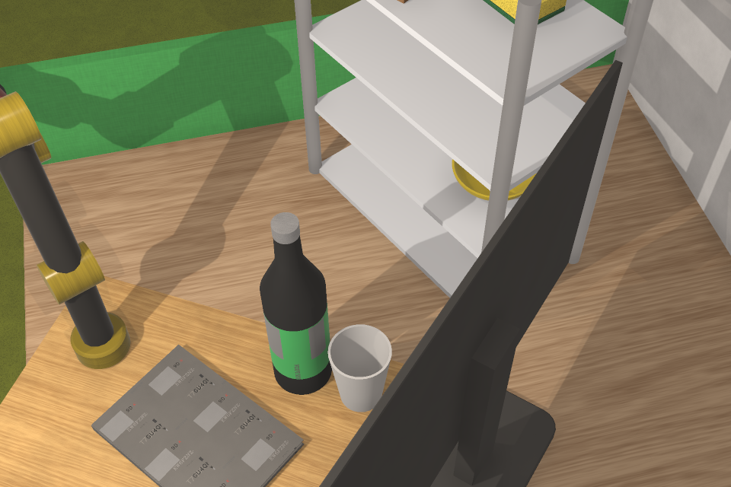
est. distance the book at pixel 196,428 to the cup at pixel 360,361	0.7 feet
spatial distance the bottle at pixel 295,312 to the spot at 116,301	1.2 feet
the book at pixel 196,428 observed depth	3.7 feet
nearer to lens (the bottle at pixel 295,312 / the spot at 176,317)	the bottle at pixel 295,312
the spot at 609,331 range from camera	4.1 feet
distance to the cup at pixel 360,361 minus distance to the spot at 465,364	0.9 feet
